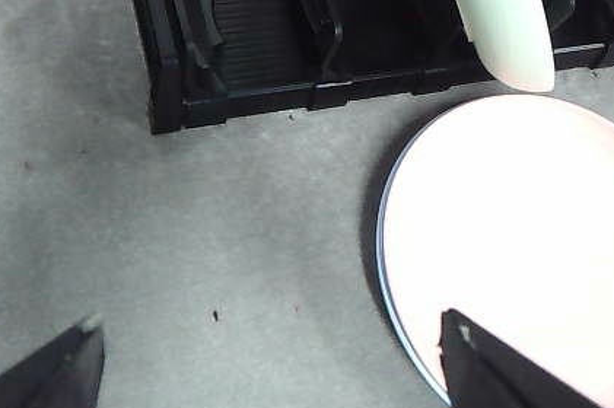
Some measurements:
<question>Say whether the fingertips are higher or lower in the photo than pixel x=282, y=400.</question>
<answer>In the photo, the fingertips appear higher than pixel x=282, y=400.</answer>
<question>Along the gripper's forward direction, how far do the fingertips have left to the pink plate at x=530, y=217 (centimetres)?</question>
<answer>25.5 cm along the approach axis.</answer>
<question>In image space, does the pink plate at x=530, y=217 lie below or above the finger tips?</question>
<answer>In the shot, the pink plate at x=530, y=217 is above the finger tips.</answer>
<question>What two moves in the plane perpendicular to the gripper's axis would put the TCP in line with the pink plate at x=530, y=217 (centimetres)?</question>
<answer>Move the gripper 15.1 cm to the right and 9.1 cm down.</answer>
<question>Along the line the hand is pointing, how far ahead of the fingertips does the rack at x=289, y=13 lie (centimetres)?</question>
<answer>30.5 cm ahead.</answer>
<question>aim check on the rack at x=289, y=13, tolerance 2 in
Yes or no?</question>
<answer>yes</answer>
